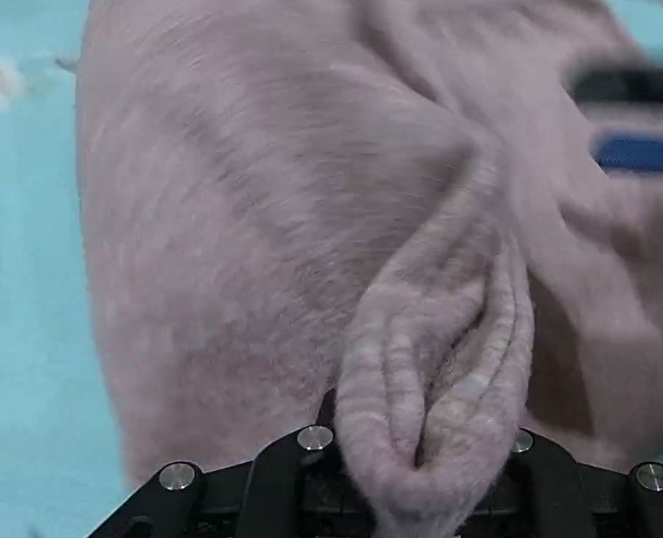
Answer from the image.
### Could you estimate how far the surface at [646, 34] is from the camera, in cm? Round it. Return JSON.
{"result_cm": 29}

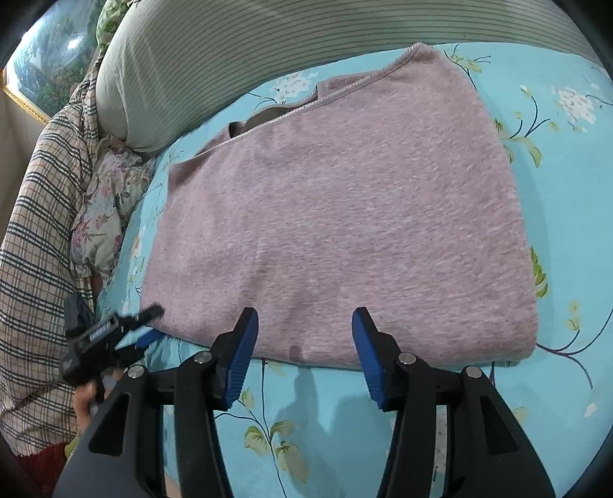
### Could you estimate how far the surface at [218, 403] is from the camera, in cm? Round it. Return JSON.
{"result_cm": 6}

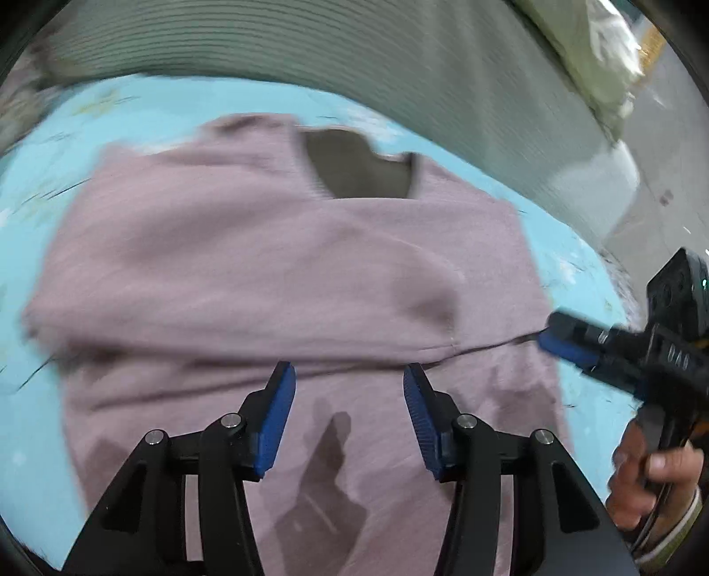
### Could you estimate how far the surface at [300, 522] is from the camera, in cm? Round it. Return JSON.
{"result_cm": 12}

